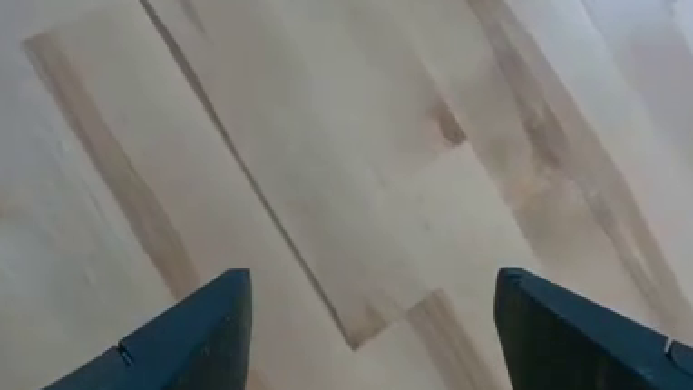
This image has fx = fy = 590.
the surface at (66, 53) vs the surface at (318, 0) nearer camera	surface at (66, 53)
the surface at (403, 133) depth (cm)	23.9
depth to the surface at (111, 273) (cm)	19.9
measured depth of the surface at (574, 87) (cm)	26.7
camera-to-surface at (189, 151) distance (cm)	21.2
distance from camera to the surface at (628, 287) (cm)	26.3
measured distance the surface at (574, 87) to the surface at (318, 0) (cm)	12.2
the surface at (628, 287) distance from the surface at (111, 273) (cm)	21.5
